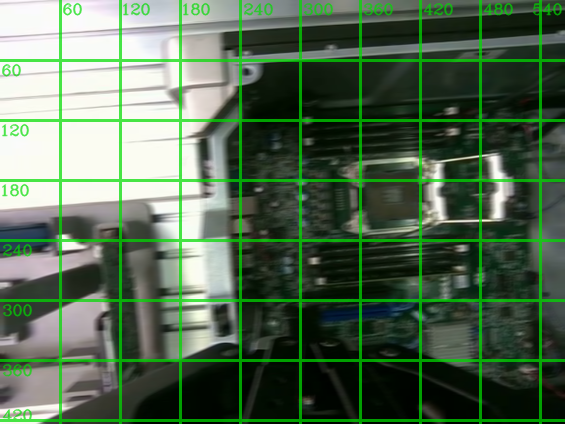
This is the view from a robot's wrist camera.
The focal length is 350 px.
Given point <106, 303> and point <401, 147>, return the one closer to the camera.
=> Point <106, 303>.
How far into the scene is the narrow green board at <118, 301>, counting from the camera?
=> 0.305 metres.
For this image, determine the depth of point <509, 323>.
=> 0.358 metres.
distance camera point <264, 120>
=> 0.346 metres.
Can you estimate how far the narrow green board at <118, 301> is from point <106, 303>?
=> 0.020 metres.
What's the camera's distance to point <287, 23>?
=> 0.357 metres.
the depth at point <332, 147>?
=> 0.346 metres.
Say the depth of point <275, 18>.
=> 0.357 metres.
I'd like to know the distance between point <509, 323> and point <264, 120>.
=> 0.328 metres.
